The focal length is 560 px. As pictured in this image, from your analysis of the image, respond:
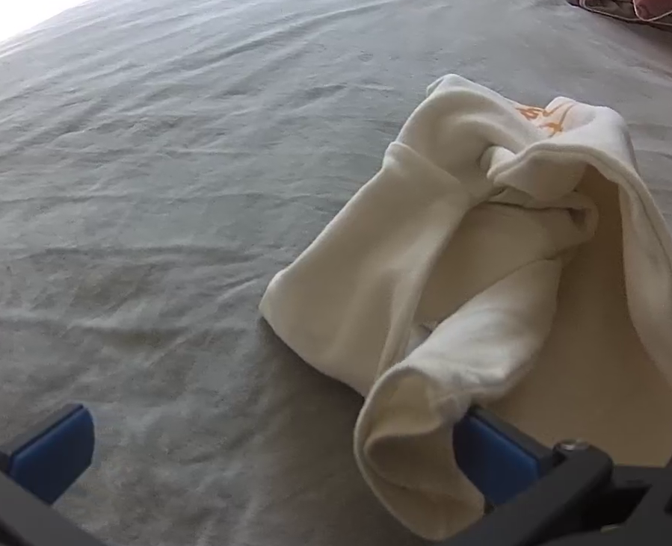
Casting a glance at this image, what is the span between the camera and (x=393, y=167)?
0.243 metres

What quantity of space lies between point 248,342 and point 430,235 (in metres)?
0.105

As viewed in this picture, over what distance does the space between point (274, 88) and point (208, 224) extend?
0.206 m

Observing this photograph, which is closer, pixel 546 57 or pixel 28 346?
pixel 28 346

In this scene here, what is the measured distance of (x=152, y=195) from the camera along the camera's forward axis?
0.361m

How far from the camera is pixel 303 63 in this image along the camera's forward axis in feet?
1.772

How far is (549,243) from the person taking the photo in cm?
21.8

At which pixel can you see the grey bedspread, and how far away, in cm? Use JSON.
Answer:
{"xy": [54, 170], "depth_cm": 38.6}

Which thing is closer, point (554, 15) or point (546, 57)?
point (546, 57)

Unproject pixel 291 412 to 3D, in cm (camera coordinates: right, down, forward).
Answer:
(-1.9, 6.2, 24.4)

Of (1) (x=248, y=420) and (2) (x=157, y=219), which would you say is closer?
(1) (x=248, y=420)

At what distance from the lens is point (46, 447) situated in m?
0.108

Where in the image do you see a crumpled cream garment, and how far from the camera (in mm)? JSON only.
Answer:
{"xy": [510, 267], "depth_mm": 214}

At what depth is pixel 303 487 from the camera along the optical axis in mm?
217

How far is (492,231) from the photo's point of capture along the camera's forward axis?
8.97 inches

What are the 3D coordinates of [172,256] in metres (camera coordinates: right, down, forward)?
(-0.095, -0.010, 0.315)

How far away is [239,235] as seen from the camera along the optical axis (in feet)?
1.088

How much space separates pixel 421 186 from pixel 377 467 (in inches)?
5.02

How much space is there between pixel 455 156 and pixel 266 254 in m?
0.128
